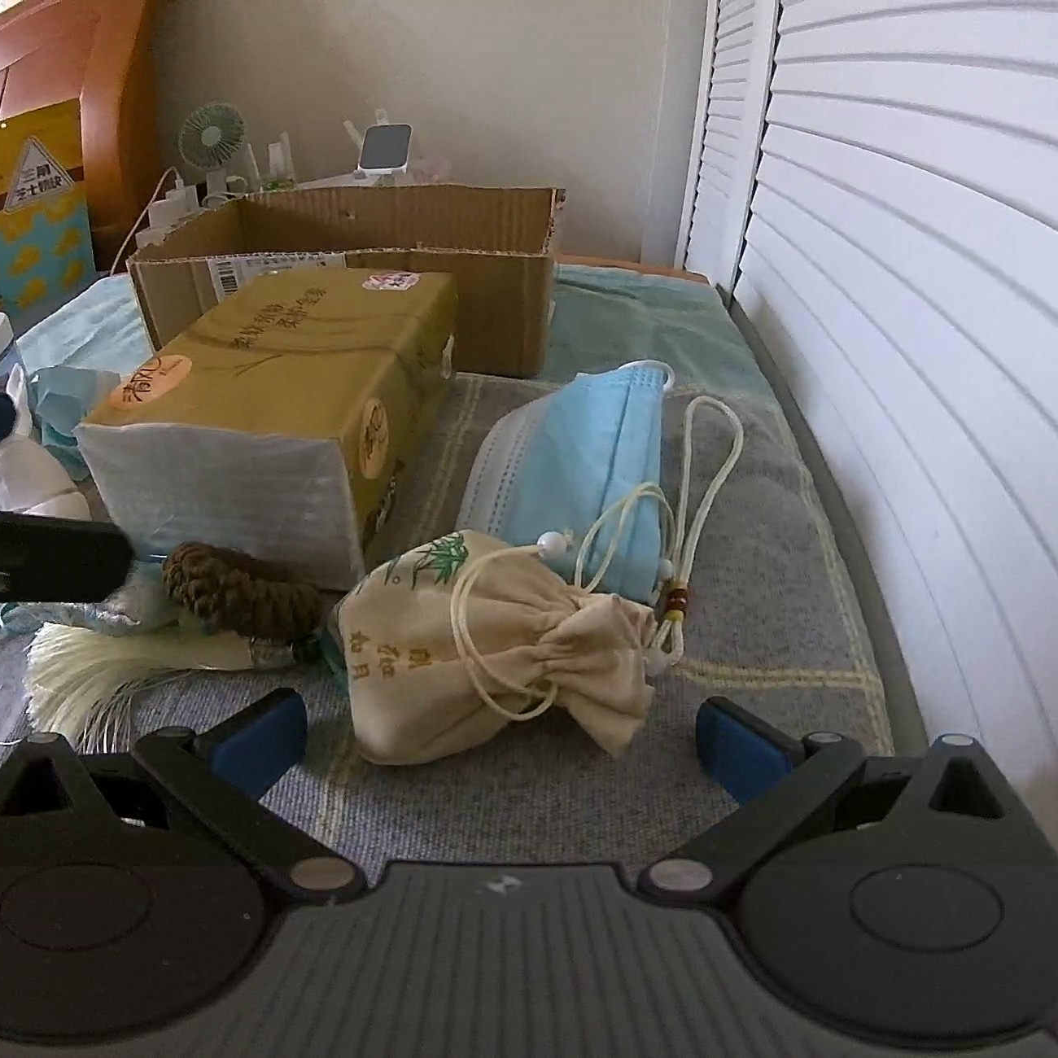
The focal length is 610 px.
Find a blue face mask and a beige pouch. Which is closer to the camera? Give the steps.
Blue face mask: pixel (571, 456), depth ≈ 17.7 cm
Beige pouch: pixel (463, 637), depth ≈ 12.5 cm
Depths: 12.5 < 17.7
Closer: beige pouch
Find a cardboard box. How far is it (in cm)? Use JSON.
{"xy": [490, 237], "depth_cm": 34.5}
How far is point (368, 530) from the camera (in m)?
0.171
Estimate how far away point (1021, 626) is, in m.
0.117
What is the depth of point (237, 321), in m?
0.192
